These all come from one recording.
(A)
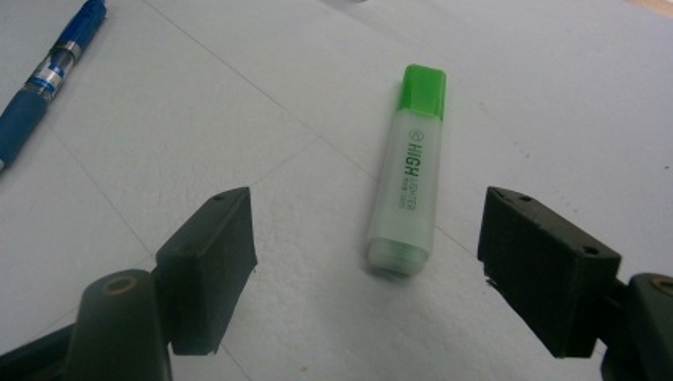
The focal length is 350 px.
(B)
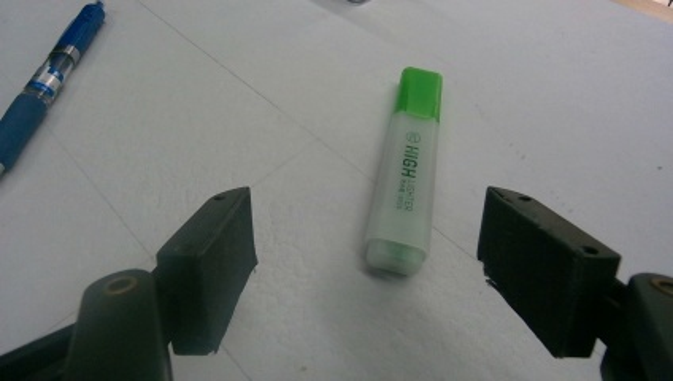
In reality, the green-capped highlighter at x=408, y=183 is 2.5 cm wide.
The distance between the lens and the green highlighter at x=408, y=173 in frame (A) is 14.9 cm.
